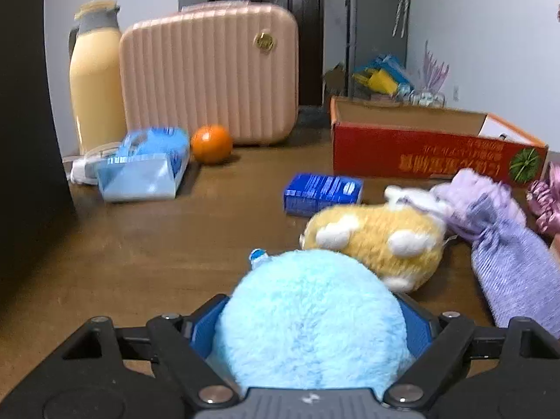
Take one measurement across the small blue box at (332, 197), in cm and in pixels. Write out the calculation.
Real size: about 7.7 cm
Opposite edges: (283, 193), (361, 200)
Size in the image = sqrt((361 - 283)^2 + (200 - 193)^2) = 78 px
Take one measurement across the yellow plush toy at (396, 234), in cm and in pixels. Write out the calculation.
Real size: about 8.5 cm
Opposite edges: (335, 206), (441, 255)
Size in the image = sqrt((441 - 335)^2 + (255 - 206)^2) = 117 px
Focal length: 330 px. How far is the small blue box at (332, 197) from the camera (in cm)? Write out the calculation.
Distance = focal length * real size / size in the image = 330 * 7.7 / 78 = 32.6 cm
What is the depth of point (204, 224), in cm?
31.6
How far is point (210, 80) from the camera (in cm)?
46.3
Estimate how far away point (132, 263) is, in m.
0.256
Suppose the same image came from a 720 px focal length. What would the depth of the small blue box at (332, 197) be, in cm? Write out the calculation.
Distance = focal length * real size / size in the image = 720 * 7.7 / 78 = 71.1 cm
